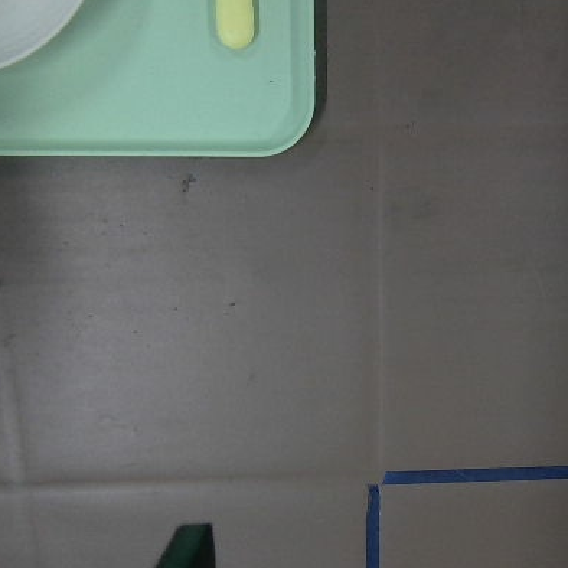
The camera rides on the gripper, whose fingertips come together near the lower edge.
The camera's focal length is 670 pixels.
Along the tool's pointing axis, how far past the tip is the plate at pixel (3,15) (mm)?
approx. 252mm
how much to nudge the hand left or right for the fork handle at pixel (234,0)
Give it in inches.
left 3.6in
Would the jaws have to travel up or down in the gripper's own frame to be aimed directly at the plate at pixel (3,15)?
up
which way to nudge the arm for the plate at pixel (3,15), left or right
left
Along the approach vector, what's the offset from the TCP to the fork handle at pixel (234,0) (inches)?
approx. 10.0in
